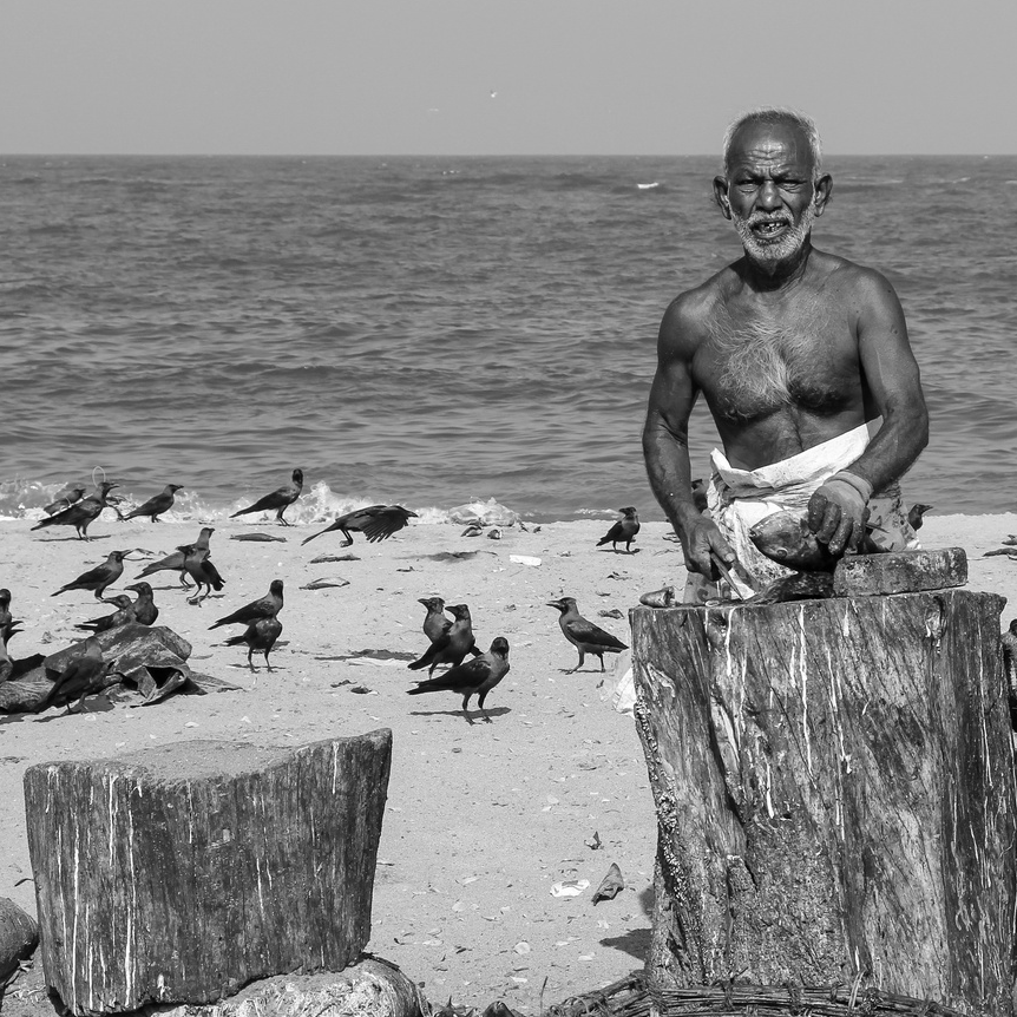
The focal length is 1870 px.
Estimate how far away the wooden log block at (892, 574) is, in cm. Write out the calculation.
Edges: (833, 579), (967, 565)
Actual size ≈ 27.8 cm
Apparent size = √((967 − 833)² + (579 − 565)²) = 135 px
Distance = focal length × actual size / apparent size = 1870 × 27.8 / 135 = 385.1 cm
